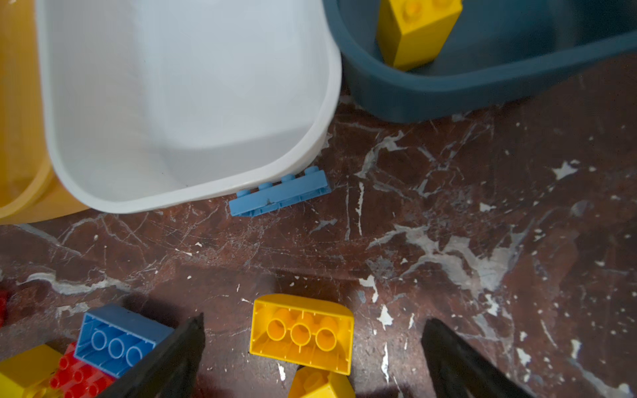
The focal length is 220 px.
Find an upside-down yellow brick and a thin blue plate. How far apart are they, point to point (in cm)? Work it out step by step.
Upside-down yellow brick: at (301, 332), depth ≈ 14.4 cm
Thin blue plate: at (280, 192), depth ≈ 13.8 cm
Difference in the image plane ≈ 8.5 cm
Depth difference = 14.4 − 13.8 = 0.6 cm
Straight-line distance = √(difference in the image plane² + depth difference²) = √(8.5² + 0.6²) = 8.5 cm
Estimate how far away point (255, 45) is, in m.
0.18
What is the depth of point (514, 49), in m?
0.14
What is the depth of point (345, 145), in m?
0.16
